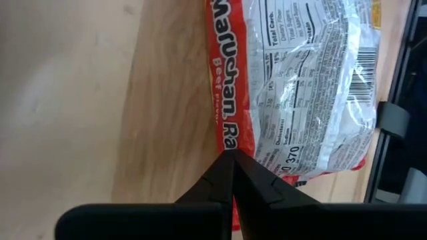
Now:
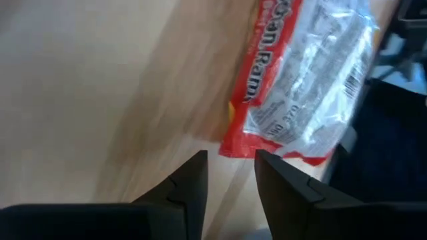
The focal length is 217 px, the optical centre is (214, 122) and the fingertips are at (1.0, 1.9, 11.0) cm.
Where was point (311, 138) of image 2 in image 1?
[329, 163]
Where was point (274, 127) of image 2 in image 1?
[281, 169]
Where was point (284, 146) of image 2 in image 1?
[303, 175]
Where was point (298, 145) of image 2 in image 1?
[317, 172]
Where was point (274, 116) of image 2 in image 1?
[276, 161]
